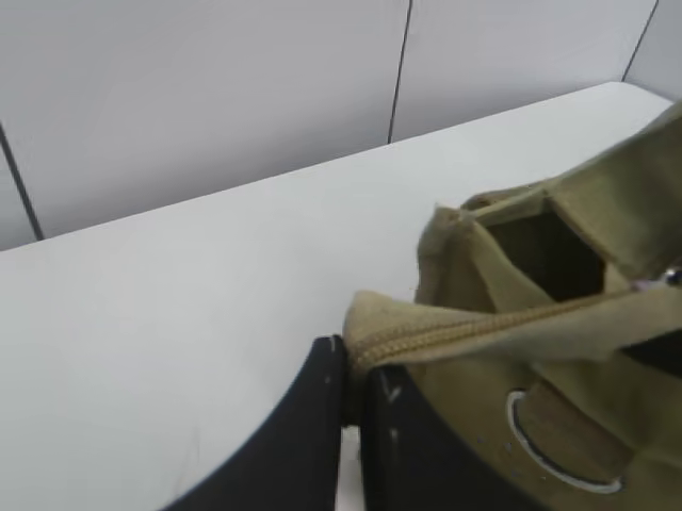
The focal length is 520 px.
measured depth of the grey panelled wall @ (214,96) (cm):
44
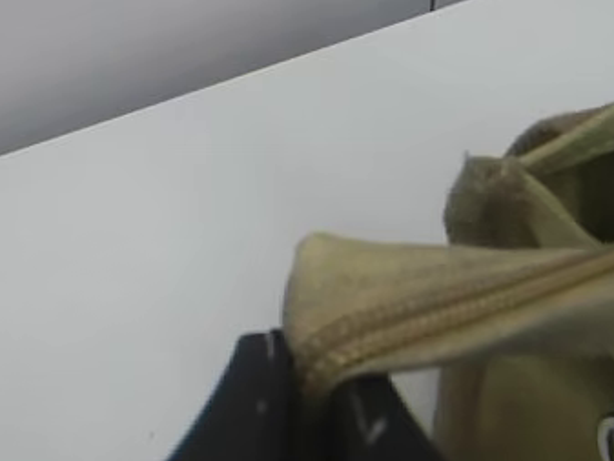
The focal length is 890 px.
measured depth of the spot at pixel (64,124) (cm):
51
